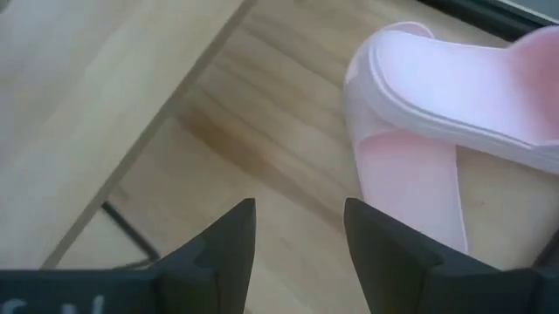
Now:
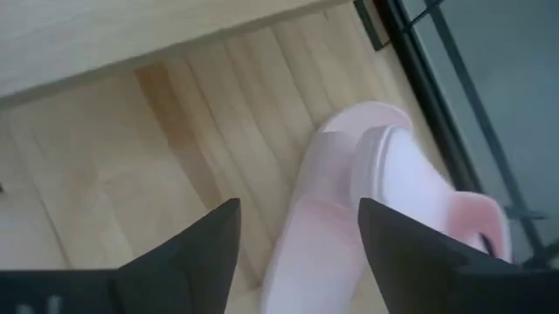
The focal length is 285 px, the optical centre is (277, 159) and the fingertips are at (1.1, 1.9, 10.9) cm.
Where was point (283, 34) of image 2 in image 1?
[267, 35]
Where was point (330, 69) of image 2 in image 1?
[327, 36]
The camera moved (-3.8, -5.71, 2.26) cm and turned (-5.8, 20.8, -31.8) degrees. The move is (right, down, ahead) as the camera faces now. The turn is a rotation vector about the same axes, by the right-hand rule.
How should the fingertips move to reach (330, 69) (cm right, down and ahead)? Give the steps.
Match in image 1: (327, 36)
Lens distortion: small
With the camera's turn undone = (327, 36) rotated by (5.8, -20.8, 31.8) degrees = (294, 25)
Disparity in y = 25 − 69 = -44 px
Pixels from centre = 25 − 159 = -134 px
Depth = (focal length × move down − pixels from centre × move ahead) / disparity = (285 × (-5.71) − (-134) × 2.26) / (-44) = (-1627.35 − (-302.84)) / (-44) = -1324.51 / (-44) = 30.1 cm
Right of the camera = (x − centre x) × depth / focal length = (330 − 277) × 30.1 / 285 = 5.6 cm
Down from the camera = (y − centre y) × depth / focal length = (69 − 159) × 30.1 / 285 = -9.5 cm
From the fingertips = (right, down, depth) − fingertips = (5.6, -9.5, 30.1) − (1.1, 1.9, 10.9) = (4.5, -11.4, 19.2) cm
Between the fingers? no
